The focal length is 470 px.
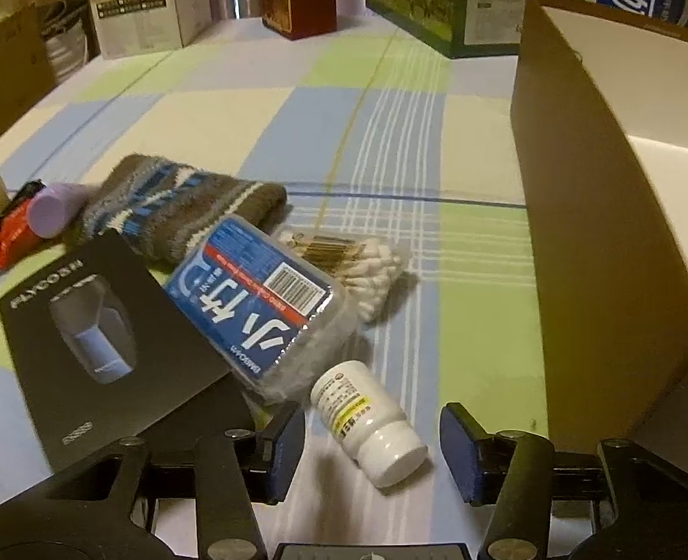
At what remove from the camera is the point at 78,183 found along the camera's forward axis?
35.0 centimetres

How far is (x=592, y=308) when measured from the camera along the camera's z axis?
0.151 metres

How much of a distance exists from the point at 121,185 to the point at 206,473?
0.279 m

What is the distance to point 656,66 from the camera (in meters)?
0.309

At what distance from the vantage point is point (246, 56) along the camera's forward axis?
51.9cm

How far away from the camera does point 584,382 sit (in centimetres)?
15.0

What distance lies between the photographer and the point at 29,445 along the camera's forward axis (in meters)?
0.187

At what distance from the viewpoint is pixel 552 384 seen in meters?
0.192

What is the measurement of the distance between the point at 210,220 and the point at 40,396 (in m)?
0.146

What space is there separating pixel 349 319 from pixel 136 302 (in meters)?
0.092

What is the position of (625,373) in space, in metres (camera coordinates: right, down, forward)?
(0.078, 0.026, 0.115)

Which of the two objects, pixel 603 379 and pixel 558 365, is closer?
pixel 603 379

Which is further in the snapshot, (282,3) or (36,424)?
(282,3)

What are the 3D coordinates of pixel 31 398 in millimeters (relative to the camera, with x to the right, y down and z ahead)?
(-124, 45, 156)

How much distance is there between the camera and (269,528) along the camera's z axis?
16.4 cm

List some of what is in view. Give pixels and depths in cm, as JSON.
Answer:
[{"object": "empty brown box", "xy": [597, 214], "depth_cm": 15.4}, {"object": "pill bottle", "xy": [367, 425], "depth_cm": 16.9}]

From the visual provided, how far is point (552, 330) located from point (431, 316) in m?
0.062

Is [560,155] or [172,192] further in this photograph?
[172,192]
